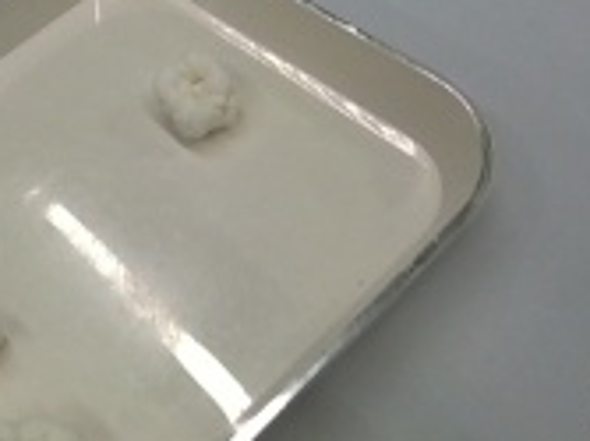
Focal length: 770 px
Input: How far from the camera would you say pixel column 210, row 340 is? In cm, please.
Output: 17.6 cm or so.
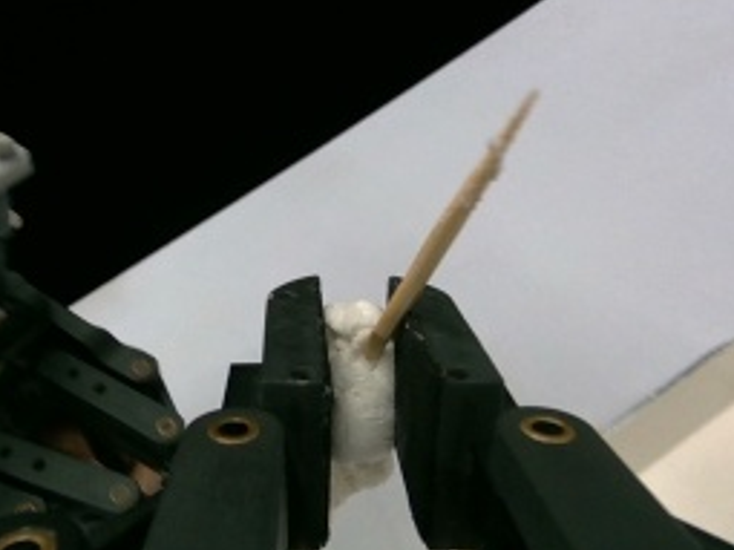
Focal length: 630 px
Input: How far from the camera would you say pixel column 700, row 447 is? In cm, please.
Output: 19.6 cm or so.
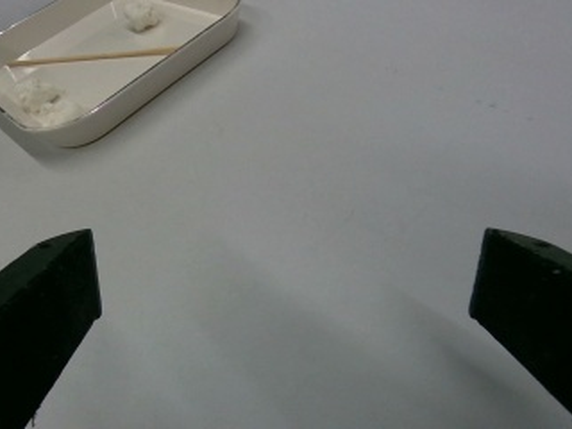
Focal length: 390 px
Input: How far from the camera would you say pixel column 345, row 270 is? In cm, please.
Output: 13.1 cm or so.
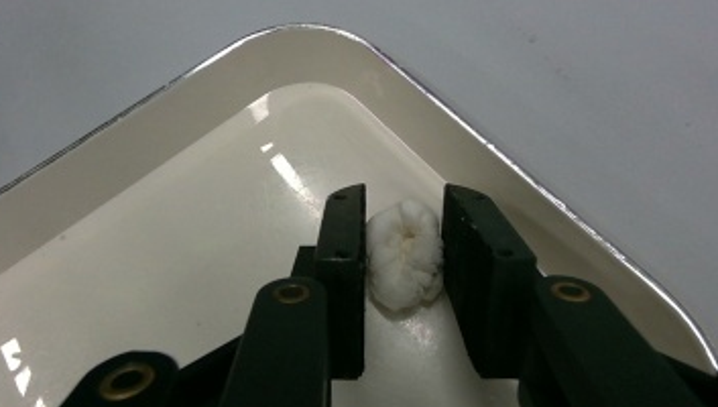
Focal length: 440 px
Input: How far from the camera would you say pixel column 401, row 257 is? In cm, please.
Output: 9.1 cm or so.
